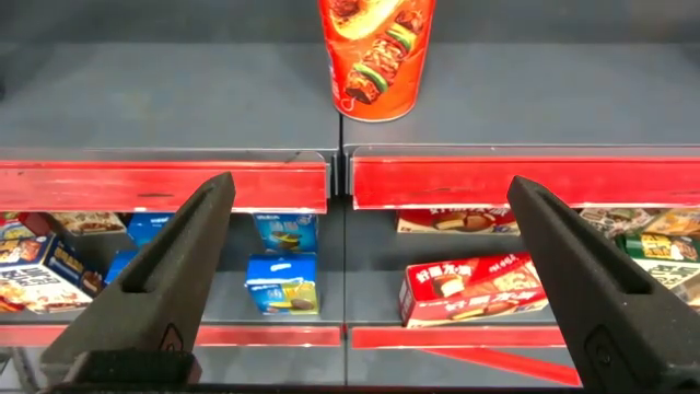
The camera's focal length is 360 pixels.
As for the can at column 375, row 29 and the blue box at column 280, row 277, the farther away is the blue box.
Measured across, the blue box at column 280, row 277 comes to 9.0 cm.
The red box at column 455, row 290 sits 48.9 cm from the camera.
